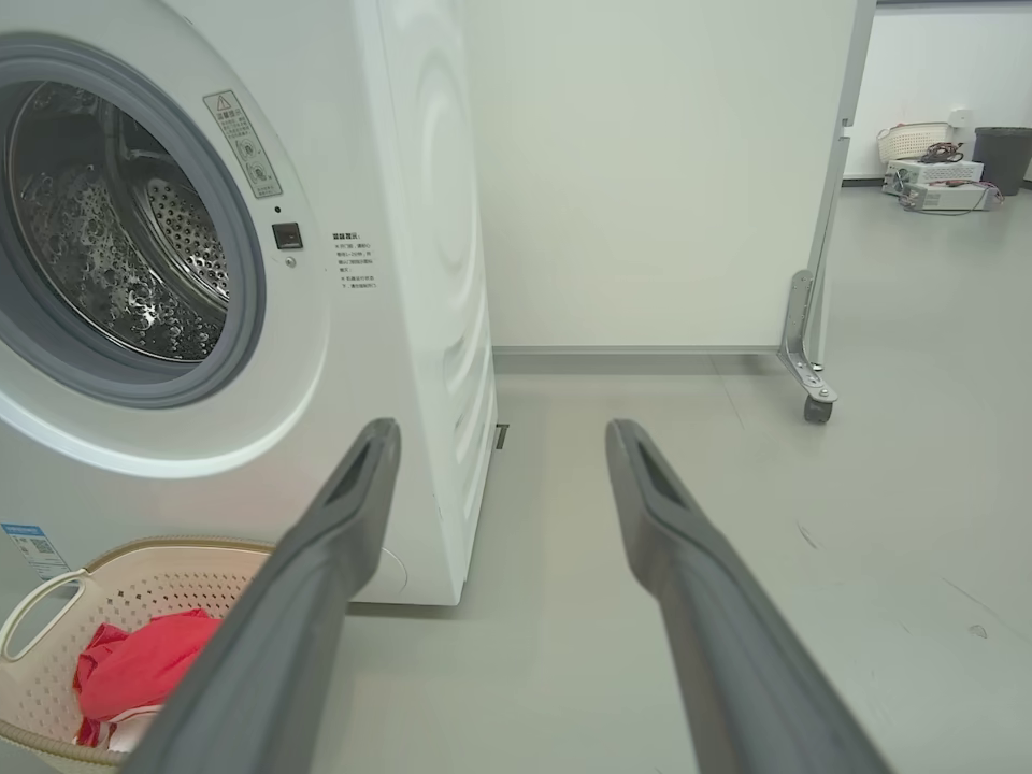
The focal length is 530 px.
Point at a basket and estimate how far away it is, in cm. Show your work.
Position in the image: (905, 141)
Edges: (878, 147), (948, 132)
Span in pixels = sqrt((948 - 878)^2 + (147 - 132)^2) = 72 px
True span ≈ 37.5 cm
Distance = focal length * true span / span in pixels = 530 * 37.5 / 72 = 276.0 cm
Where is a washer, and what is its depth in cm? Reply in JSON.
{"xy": [151, 186], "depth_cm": 80.8}
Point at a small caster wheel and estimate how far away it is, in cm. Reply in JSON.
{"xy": [814, 410], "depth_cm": 96.4}
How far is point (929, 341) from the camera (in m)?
1.23
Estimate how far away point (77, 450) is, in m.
0.59
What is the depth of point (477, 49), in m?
0.88
